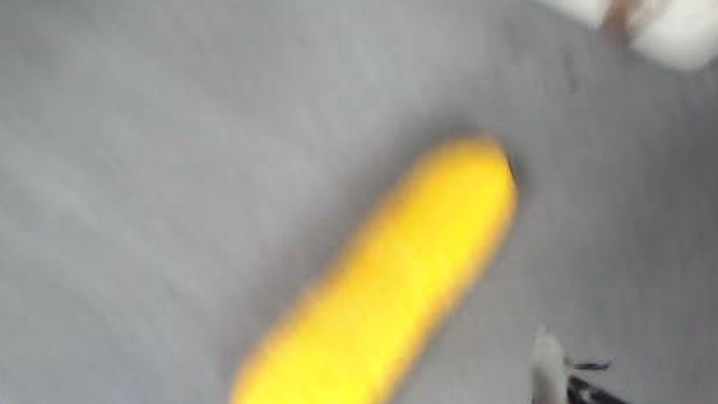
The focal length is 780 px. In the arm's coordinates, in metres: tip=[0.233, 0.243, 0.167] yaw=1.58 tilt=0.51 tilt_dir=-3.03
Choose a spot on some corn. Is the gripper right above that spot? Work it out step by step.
Corn: at (378, 309)
Spot straight below the gripper: (285, 361)
Gap right in the picture ≈ 0.030 m
Gap up in the picture ≈ 0.018 m
Picture right, in the arm's axes = (cos(yaw), sin(yaw)) = (cos(1.58), sin(1.58)) = (-0.009, 1.000)
Picture up, in the arm's axes = (-sin(yaw), cos(yaw)) = (-1.000, -0.009)
Move = gap right · picture right + gap up · picture up = 0.030 · (-0.009, 1.000) + 0.018 · (-1.000, -0.009) = (-0.018, 0.030) m
New position = tip + move = (0.233, 0.243) + (-0.018, 0.030) = (0.215, 0.273) m
Distance to move = √((-0.018)² + 0.030²) = 0.035 m
Lined up (within 0.02 m)? 0.035 ≥ 0.02, so no
